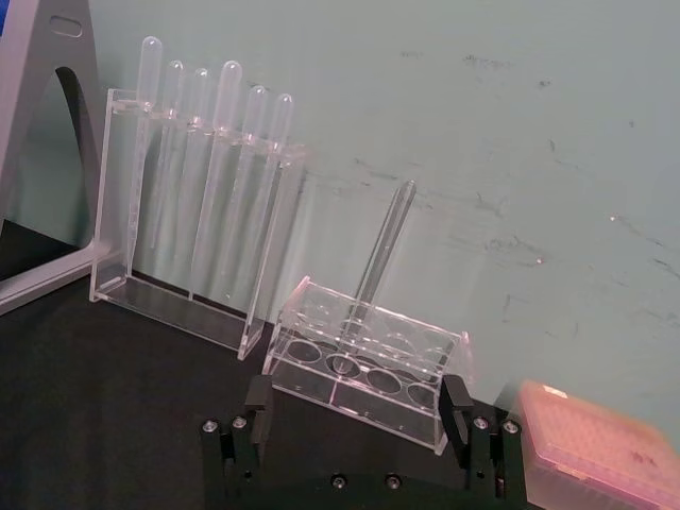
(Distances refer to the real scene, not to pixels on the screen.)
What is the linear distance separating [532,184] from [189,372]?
314 mm

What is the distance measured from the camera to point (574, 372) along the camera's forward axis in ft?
1.241

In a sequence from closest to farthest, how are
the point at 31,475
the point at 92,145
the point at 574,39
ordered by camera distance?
1. the point at 31,475
2. the point at 574,39
3. the point at 92,145

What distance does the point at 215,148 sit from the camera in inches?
15.14

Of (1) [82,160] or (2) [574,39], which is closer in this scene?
(2) [574,39]

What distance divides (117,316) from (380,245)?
0.243 meters

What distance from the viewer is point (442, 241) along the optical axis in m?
0.369

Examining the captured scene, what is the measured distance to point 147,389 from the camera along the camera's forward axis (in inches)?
11.97

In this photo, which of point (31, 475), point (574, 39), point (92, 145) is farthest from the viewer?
point (92, 145)

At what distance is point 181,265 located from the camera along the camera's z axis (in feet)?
1.424

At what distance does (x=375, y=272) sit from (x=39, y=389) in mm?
272

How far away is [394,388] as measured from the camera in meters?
0.374

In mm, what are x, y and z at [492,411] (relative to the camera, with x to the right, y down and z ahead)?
(150, 151, 401)

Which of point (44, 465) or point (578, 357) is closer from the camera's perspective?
point (44, 465)

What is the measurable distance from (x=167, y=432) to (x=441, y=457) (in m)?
0.205

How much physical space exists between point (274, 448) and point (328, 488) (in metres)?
0.211

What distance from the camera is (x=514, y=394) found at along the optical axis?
0.398m

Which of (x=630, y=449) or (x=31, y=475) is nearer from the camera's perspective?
(x=31, y=475)

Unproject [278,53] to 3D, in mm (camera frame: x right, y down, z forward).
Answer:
(-49, -171, 353)

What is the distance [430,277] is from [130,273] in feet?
0.968

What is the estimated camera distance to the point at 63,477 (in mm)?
231

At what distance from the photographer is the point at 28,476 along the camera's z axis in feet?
0.745

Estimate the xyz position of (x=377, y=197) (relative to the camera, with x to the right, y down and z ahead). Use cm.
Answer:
(3.6, -5.1, 37.0)
